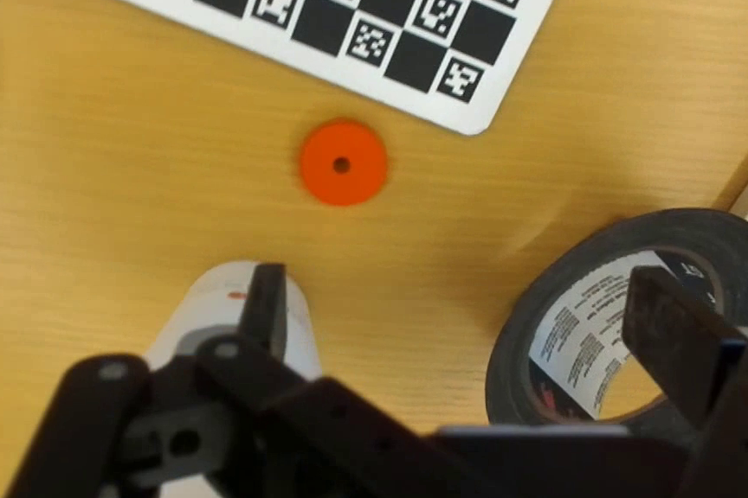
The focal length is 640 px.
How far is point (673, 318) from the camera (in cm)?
13.7
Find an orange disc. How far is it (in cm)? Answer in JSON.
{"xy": [341, 151], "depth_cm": 26.4}
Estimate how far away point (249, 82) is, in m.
0.263
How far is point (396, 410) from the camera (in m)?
0.320
